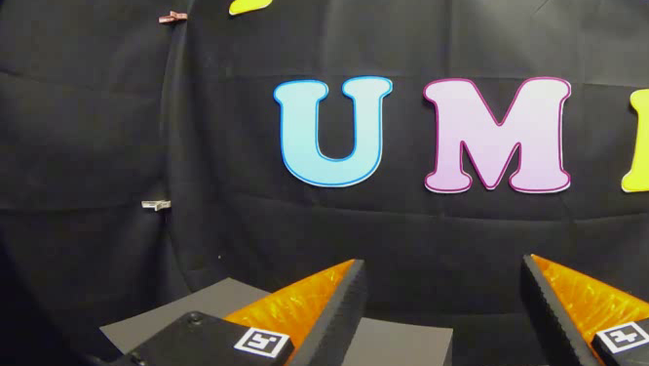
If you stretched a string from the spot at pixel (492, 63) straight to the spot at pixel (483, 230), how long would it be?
The spot at pixel (492, 63) and the spot at pixel (483, 230) are 43.6 centimetres apart.
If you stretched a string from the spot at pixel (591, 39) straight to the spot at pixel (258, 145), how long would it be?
The spot at pixel (591, 39) and the spot at pixel (258, 145) are 90.3 centimetres apart.
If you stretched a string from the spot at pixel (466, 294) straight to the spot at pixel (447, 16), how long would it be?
The spot at pixel (466, 294) and the spot at pixel (447, 16) are 78.1 centimetres apart.
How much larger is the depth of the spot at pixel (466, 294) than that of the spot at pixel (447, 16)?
How much farther the spot at pixel (466, 294) is than the spot at pixel (447, 16) from the camera: 12.2 centimetres.
